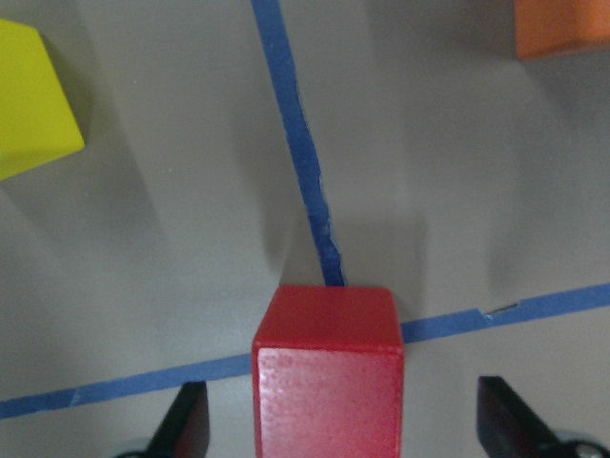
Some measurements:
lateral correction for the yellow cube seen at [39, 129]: 0.105 m left
